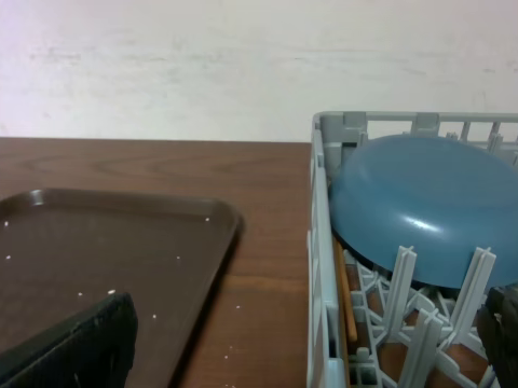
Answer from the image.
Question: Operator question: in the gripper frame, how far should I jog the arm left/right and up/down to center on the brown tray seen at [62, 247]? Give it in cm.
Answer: left 25.4 cm and down 13.3 cm

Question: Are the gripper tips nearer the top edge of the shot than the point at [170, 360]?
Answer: yes

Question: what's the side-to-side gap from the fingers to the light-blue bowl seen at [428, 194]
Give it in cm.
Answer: right 9.9 cm

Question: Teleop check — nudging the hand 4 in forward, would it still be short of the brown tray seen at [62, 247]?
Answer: yes

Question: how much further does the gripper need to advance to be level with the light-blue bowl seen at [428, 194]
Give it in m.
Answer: 0.180 m

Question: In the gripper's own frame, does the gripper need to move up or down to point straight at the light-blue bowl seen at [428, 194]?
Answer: down

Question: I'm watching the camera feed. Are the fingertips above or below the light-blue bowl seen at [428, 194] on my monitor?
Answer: below

